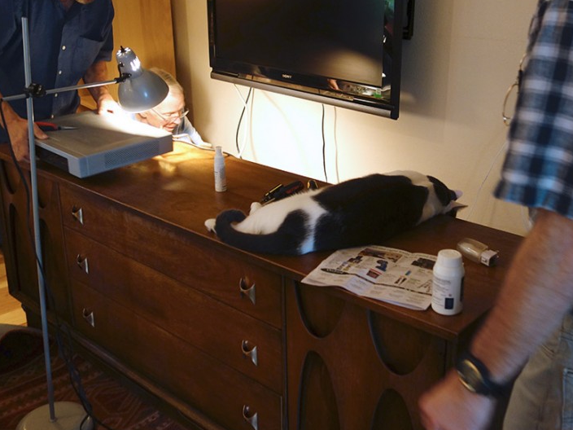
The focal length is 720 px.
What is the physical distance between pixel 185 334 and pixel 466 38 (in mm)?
1198

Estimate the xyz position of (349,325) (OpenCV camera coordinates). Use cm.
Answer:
(13, 23, 148)

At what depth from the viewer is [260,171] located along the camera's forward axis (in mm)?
2153

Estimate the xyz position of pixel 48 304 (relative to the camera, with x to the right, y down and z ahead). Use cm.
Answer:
(-81, 30, 252)

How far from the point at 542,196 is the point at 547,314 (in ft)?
0.47

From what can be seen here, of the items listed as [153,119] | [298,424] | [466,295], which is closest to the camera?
[466,295]

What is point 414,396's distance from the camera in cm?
140

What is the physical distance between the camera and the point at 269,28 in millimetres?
2540

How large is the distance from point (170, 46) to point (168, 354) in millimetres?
1632

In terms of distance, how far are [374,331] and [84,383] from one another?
1.29m

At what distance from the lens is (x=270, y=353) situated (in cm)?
169

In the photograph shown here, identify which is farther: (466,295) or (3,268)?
(3,268)

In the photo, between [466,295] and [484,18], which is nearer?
[466,295]

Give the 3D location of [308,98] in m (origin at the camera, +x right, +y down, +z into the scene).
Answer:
(0.08, -0.40, 2.48)

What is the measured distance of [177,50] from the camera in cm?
329

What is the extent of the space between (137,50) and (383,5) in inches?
54.3

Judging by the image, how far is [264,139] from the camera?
3053 mm

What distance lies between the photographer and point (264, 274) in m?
1.61

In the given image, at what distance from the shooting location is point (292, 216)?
1.57 m

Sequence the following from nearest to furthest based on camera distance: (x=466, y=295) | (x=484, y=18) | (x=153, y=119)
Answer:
1. (x=466, y=295)
2. (x=484, y=18)
3. (x=153, y=119)

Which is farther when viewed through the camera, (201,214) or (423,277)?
(201,214)

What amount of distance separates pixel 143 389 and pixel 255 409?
21.6 inches

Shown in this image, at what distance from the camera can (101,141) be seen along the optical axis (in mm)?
2162
